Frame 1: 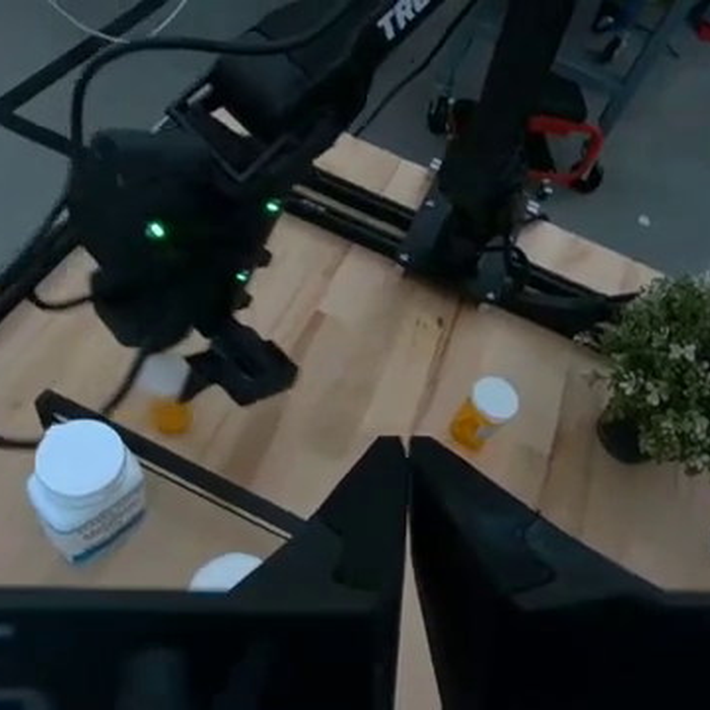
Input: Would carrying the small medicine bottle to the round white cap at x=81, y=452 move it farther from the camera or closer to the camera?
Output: Closer
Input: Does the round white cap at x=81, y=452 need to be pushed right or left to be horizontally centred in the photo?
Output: Right
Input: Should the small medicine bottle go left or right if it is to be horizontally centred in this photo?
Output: Right
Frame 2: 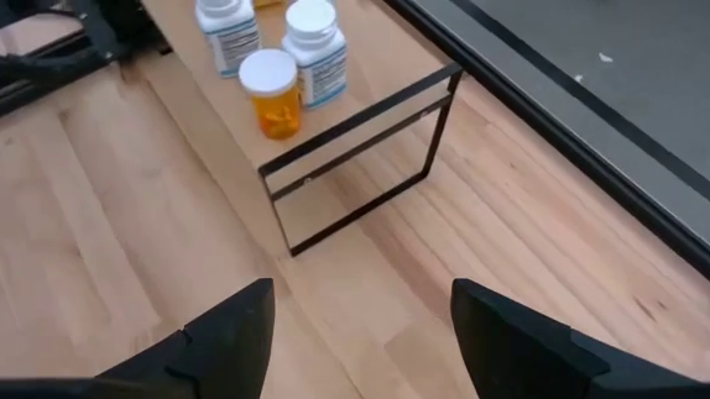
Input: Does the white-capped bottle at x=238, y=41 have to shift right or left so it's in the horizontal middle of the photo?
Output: Right
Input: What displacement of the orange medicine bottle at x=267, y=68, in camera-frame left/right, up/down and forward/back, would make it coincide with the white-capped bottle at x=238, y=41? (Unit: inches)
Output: 1.4 inches to the left, 1.8 inches up and 2.1 inches forward
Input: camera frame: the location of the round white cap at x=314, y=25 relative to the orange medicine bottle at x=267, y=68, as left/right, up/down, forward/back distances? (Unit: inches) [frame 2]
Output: 1.5 inches to the right, 1.2 inches up and 0.2 inches back
